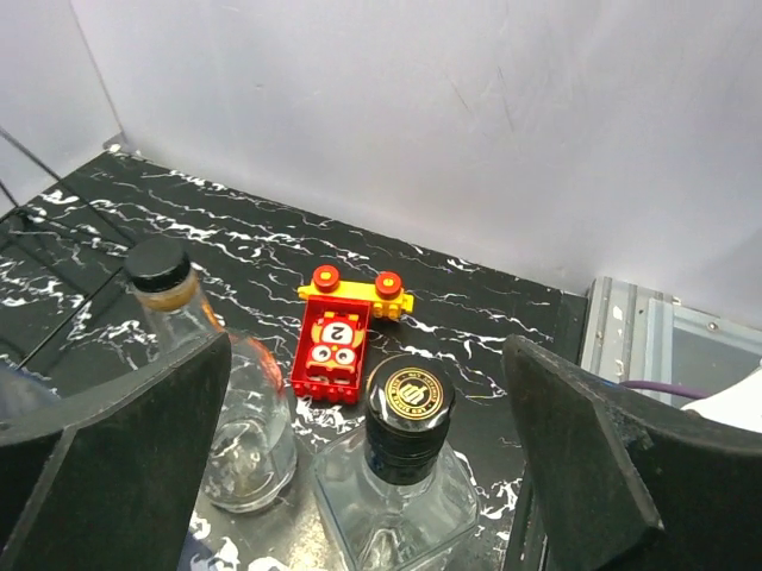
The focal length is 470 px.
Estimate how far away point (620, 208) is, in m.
0.490
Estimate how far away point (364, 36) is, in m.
0.469
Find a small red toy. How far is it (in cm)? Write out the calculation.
Location: (326, 374)
Edge pixels: (344, 402), (357, 282)
Size in pixels = sqrt((357 - 344)^2 + (402 - 282)^2) = 121 px
True size ≈ 12.2 cm
Distance = focal length * true size / size in pixels = 470 * 12.2 / 121 = 47.4 cm
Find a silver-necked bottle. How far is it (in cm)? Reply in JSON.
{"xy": [253, 455], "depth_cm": 32.6}
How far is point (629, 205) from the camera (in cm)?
48.3
